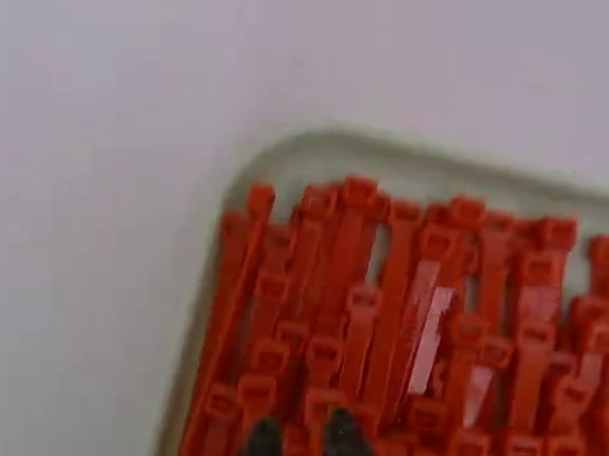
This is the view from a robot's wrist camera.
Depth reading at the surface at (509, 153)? Roughly 0.159 m.
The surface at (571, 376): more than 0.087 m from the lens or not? Yes.
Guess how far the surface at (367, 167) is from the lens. Roughly 0.154 m.
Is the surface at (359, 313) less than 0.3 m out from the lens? Yes.
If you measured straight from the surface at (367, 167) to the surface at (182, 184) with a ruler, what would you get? Roughly 0.054 m.
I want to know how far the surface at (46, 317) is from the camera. Roughly 0.148 m.
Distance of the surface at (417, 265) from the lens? Roughly 0.145 m.
